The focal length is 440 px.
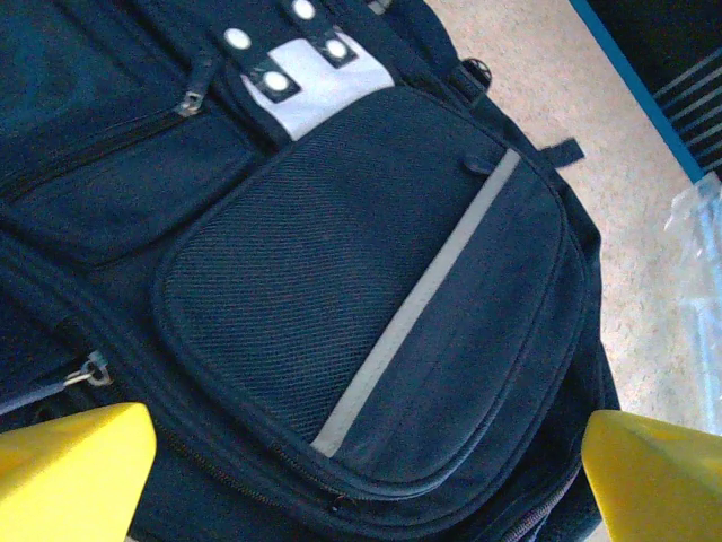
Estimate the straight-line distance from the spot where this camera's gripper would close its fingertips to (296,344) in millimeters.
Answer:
99

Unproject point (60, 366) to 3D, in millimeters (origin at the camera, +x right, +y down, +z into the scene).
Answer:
(-110, 35, 159)

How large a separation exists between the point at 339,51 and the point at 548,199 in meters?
0.169

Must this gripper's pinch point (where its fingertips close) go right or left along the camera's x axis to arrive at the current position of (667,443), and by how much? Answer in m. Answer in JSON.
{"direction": "right", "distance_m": 0.050}

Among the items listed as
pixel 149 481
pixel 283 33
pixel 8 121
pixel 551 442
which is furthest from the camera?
pixel 283 33

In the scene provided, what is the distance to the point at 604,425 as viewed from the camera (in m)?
0.086

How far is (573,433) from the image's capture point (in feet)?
0.746

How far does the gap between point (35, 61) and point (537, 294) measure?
10.83 inches

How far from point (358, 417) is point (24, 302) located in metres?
0.133

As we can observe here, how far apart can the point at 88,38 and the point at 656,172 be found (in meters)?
0.541

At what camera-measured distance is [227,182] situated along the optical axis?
0.713 feet

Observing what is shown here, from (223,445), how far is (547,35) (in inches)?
21.15

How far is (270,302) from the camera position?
0.632ft

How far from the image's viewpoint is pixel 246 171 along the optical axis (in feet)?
0.745

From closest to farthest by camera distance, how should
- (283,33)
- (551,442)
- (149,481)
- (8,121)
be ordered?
1. (149,481)
2. (8,121)
3. (551,442)
4. (283,33)

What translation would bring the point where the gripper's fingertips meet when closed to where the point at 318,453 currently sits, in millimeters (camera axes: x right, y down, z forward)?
(-17, 34, 70)

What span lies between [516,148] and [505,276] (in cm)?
10.0

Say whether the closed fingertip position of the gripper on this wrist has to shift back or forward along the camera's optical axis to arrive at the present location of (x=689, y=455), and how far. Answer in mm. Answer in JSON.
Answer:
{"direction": "back", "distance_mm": 24}

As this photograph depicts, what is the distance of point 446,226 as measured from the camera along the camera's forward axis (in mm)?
244

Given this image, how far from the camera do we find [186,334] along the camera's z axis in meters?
0.170

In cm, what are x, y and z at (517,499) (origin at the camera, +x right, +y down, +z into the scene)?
(7.2, 10.6, 20.1)

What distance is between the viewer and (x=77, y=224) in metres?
0.181

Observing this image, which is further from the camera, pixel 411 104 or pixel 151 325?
pixel 411 104

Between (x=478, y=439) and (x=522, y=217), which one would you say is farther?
(x=522, y=217)

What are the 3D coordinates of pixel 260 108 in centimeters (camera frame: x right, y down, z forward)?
(-5.6, -9.0, 24.4)

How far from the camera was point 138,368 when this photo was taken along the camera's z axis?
0.534 ft

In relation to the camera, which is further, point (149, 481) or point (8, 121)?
point (8, 121)
